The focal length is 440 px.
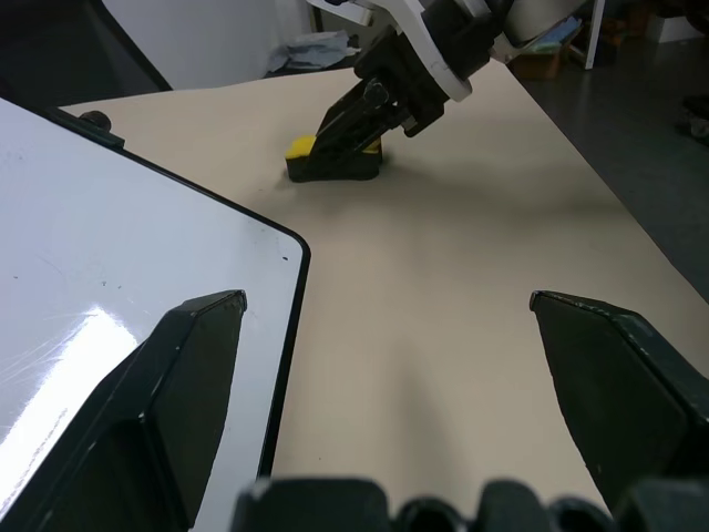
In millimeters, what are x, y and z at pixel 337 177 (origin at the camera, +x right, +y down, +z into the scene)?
(-12, -65, 317)

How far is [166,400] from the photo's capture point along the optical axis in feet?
0.203

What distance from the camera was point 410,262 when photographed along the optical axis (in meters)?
0.243

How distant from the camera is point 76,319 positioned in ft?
0.427

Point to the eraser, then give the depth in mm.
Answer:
[300,147], 321 mm

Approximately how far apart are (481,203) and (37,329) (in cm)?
24.0

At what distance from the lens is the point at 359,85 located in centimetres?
26.6

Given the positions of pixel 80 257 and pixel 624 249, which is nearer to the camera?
pixel 80 257

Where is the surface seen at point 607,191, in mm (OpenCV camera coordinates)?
(160, -49, 272)

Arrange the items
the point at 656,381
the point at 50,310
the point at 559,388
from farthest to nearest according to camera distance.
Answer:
the point at 50,310 > the point at 559,388 > the point at 656,381

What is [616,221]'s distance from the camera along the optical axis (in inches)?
9.87

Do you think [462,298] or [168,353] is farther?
[462,298]

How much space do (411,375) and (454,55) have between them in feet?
0.547

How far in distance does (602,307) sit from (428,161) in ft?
0.865

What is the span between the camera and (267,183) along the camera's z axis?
0.325 meters

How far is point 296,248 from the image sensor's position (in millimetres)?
245

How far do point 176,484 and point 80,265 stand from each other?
0.107 m

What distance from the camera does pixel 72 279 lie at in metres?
0.138
